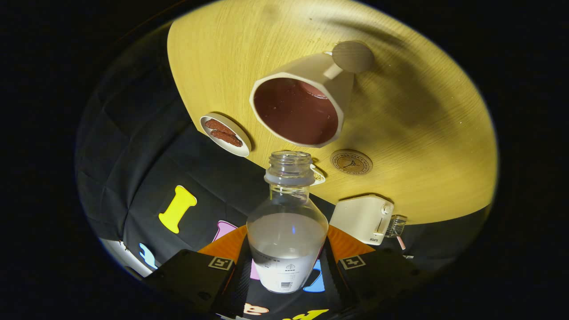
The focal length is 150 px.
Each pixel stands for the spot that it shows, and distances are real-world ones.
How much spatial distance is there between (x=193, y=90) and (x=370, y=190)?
61.5 cm

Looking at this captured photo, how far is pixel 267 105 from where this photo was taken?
137 millimetres

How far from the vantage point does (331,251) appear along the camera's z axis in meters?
0.083

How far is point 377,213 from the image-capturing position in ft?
1.029

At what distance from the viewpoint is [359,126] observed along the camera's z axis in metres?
0.206

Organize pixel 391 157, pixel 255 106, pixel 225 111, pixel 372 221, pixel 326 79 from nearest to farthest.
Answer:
1. pixel 326 79
2. pixel 255 106
3. pixel 391 157
4. pixel 372 221
5. pixel 225 111

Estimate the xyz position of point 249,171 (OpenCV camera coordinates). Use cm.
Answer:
(-19.3, 3.1, 69.7)

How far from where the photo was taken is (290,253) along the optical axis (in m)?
0.079

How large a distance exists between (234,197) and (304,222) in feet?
2.048

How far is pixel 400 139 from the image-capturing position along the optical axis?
0.581 ft

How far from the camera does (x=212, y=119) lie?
1.273ft

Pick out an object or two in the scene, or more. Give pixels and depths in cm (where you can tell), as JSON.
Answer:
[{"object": "round coaster", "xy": [351, 162], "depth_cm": 29.9}, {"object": "bottle", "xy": [286, 231], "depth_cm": 8.5}, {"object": "small white plate", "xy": [226, 135], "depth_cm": 44.1}, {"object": "desk", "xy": [422, 124]}, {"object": "white toaster", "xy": [364, 218], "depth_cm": 32.1}, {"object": "cup", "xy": [302, 104], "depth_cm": 16.9}]

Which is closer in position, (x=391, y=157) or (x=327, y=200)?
(x=391, y=157)

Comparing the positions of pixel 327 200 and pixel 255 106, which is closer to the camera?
pixel 255 106

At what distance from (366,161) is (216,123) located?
0.420 meters

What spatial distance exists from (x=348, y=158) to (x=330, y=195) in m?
0.367

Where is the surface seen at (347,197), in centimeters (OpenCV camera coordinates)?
(23.4, 14.3, 52.9)

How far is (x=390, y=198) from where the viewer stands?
0.372 metres
